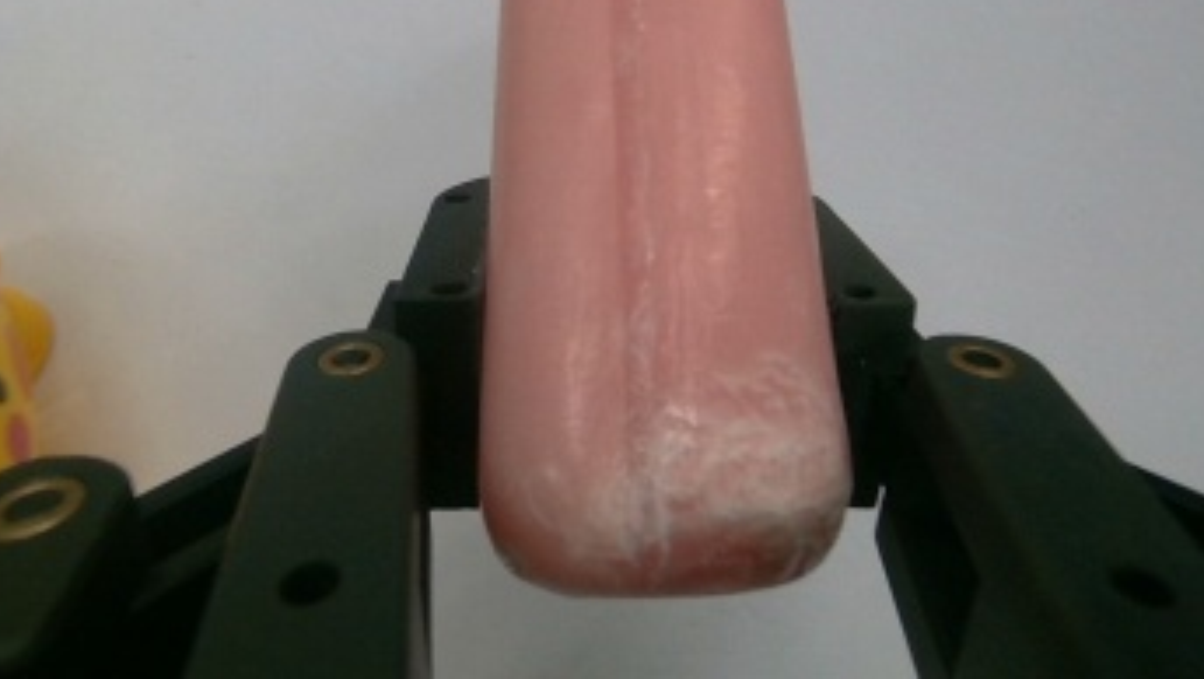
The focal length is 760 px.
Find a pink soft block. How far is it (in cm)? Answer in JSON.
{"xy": [663, 432], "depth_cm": 7.0}
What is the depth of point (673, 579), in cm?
6.8
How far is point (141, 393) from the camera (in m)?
0.182
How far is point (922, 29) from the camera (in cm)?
23.9
